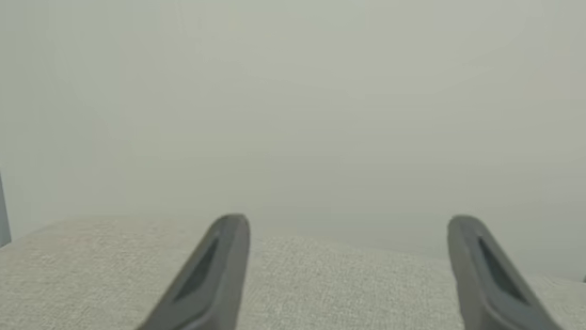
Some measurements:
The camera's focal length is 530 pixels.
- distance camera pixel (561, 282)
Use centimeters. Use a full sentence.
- The range from the camera to pixel (561, 282) is 42.4cm.
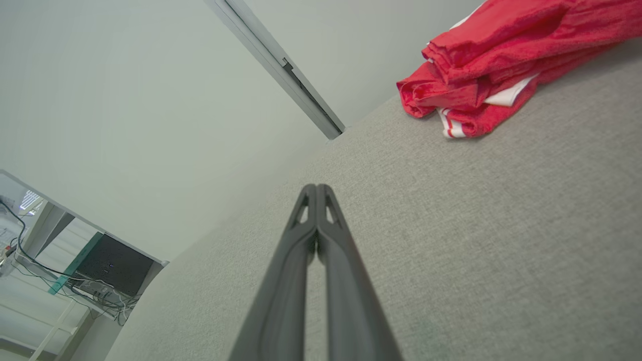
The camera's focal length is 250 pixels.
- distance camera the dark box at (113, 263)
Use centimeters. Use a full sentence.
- The range from the camera to the dark box at (113, 263) is 180.1cm.
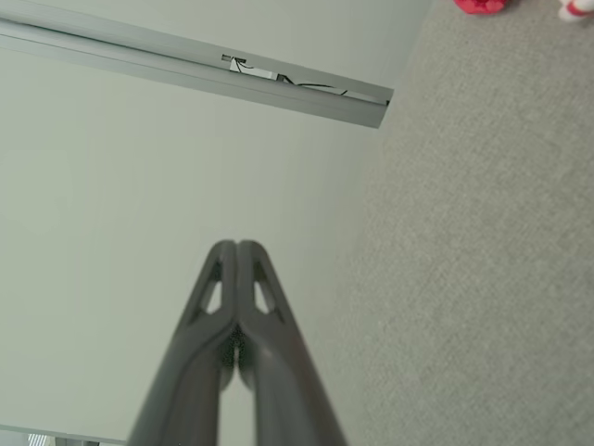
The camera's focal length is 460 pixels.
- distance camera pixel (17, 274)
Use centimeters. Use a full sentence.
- The range from the camera to pixel (17, 274) is 81.7cm.
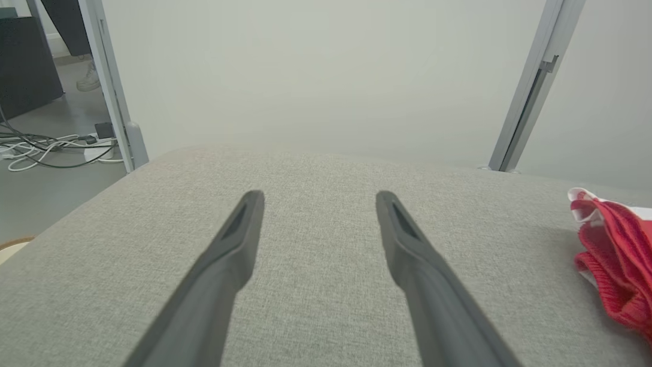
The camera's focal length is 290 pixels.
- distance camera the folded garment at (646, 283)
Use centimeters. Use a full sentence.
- The range from the camera to the folded garment at (646, 283) is 18.0cm.
